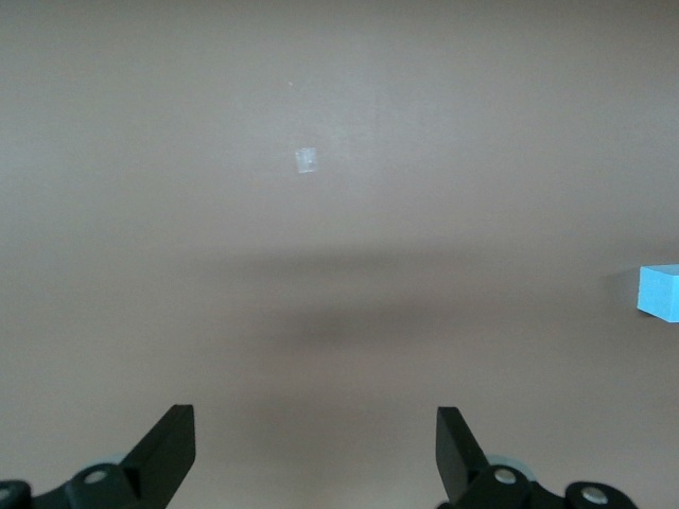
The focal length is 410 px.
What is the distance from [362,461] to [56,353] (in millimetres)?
462

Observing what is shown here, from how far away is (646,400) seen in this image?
57.4cm

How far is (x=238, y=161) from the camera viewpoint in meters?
0.517

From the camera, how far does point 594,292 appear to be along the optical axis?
54.4cm

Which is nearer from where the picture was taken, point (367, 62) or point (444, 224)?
point (367, 62)

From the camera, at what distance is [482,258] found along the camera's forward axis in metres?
0.537

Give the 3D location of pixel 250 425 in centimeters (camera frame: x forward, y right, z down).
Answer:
(59.0, -13.2, 24.0)

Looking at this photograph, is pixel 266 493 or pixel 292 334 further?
pixel 266 493

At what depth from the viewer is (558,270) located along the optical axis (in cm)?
53.9

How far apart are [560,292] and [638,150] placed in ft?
0.654

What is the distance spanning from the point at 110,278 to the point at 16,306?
142mm

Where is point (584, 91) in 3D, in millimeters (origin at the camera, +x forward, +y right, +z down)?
(495, 293, -203)

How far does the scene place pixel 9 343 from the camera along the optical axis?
570mm

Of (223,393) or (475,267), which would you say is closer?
(475,267)

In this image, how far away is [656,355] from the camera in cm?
56.1

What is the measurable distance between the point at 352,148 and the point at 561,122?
25.9 centimetres

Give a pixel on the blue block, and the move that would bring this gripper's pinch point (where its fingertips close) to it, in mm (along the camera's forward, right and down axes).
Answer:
(660,292), offset (350, 411, -21)

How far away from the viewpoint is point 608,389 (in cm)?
57.1
